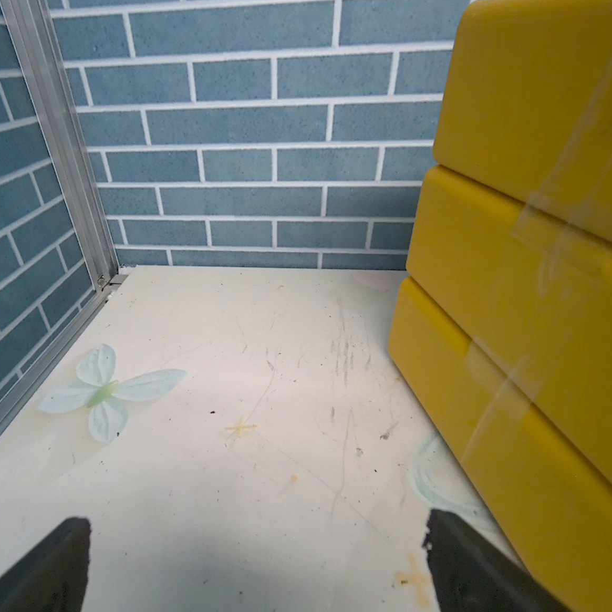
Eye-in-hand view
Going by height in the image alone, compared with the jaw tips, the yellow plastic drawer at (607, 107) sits higher.
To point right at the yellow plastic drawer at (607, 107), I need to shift 12 cm right and 9 cm up.
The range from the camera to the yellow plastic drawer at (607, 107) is 12 cm.
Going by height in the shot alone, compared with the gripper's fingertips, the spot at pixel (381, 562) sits lower.
